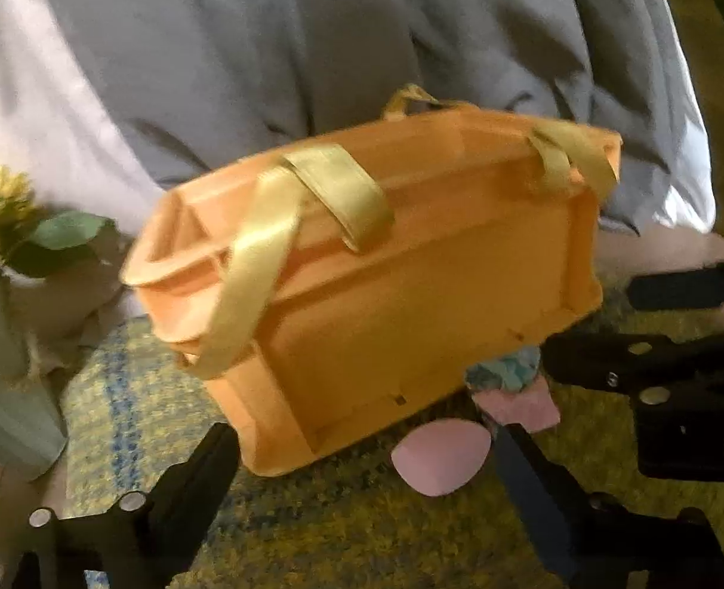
The blue patterned cloth @ (501, 370) lies at roughly 0.185 meters from the camera.
The depth of the orange plastic crate @ (400, 291) is 0.177 meters.
From where the picture was taken, pixel (582, 77) is about 0.320 meters away.
Between the orange plastic crate @ (400, 291) and the blue patterned cloth @ (501, 370), the distance is 0.071 meters.
As the crow flies, pixel (394, 193) to pixel (526, 186) is 0.075 meters.
Comparing how far pixel (183, 256) and pixel (581, 76) are from the camera, the nearer is pixel (183, 256).
From the lens, pixel (526, 186) is about 0.164 meters away.
